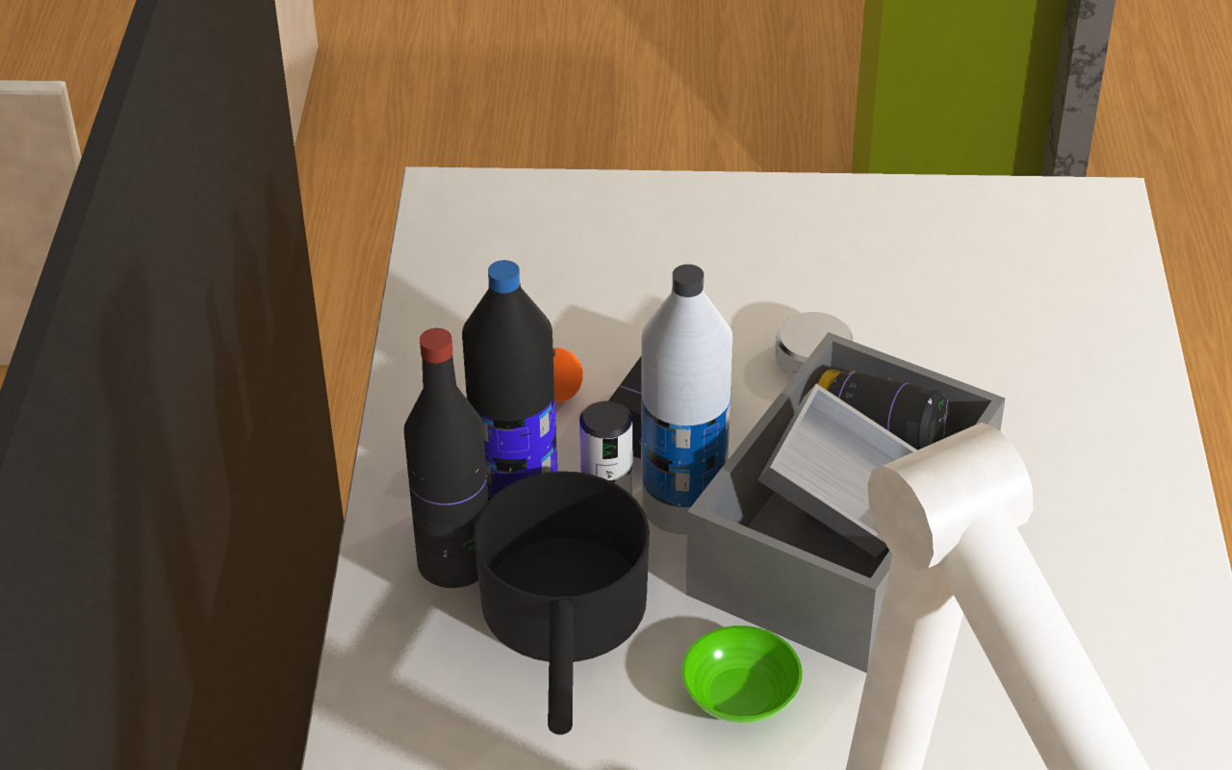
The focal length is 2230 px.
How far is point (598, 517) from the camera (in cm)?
224.9
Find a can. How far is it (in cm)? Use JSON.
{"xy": [607, 443], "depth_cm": 221.0}
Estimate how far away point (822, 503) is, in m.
2.136
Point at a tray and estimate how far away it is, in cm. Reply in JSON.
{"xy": [833, 465], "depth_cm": 218.9}
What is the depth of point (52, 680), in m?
1.733
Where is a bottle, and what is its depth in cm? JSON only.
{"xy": [683, 400], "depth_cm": 215.9}
